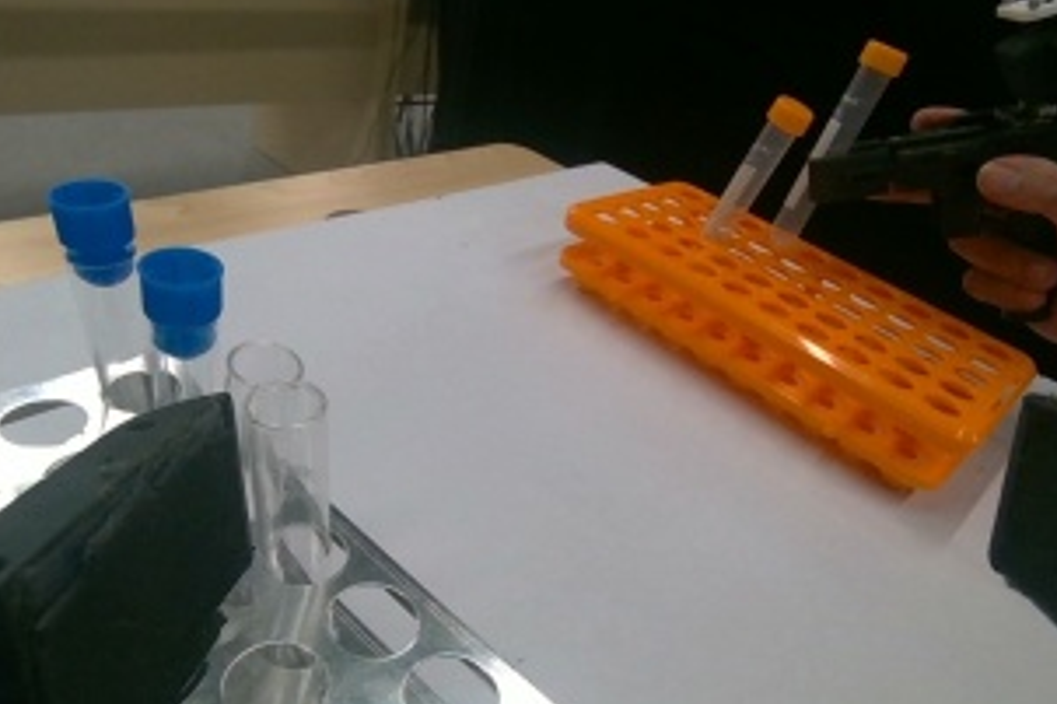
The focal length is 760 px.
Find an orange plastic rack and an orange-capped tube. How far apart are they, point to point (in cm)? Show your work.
Orange plastic rack: pixel (862, 362), depth ≈ 36.4 cm
Orange-capped tube: pixel (789, 117), depth ≈ 38.6 cm
Offset across the image ≈ 12.9 cm
Depth offset = 38.6 − 36.4 = 2.2 cm
Distance = √(offset across the image² + depth offset²) = √(12.9² + 2.2²) = 13.1 cm
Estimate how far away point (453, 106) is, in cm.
145.1
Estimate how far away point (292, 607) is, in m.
0.155
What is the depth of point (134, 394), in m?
0.191
